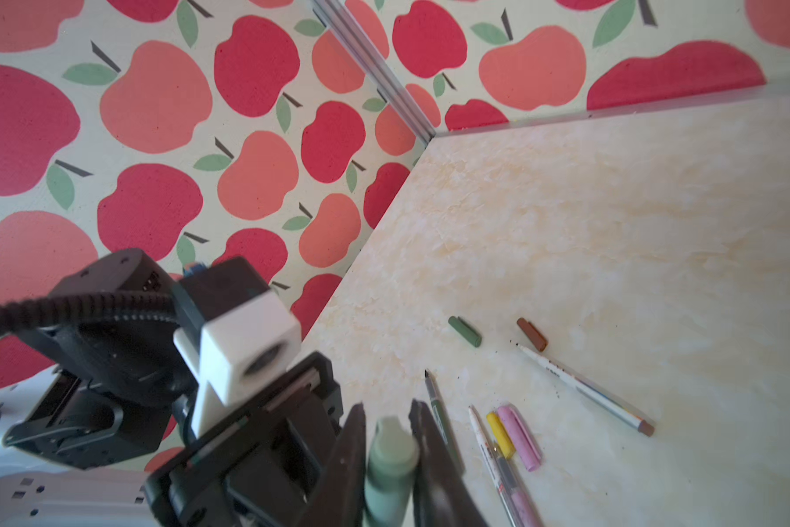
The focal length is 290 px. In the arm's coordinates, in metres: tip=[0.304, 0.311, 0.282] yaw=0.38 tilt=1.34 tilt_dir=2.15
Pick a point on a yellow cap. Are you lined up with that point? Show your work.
Yellow cap: pixel (499, 431)
Where the gripper would land, going straight down: (608, 508)
Gap right in the image ≈ -0.071 m
Gap up in the image ≈ 0.065 m
Image right, in the arm's axes = (cos(yaw), sin(yaw)) = (cos(0.38), sin(0.38)) = (0.929, 0.371)
Image up, in the arm's axes = (-sin(yaw), cos(yaw)) = (-0.371, 0.929)
Move = gap right · image right + gap up · image up = -0.071 · (0.929, 0.371) + 0.065 · (-0.371, 0.929) = (-0.090, 0.034) m
Target = tip + move = (0.304, 0.311) + (-0.090, 0.034) = (0.214, 0.345) m
Distance to move = √((-0.090)² + 0.034²) = 0.096 m
Lined up (within 0.02 m)? 0.096 ≥ 0.02, so no
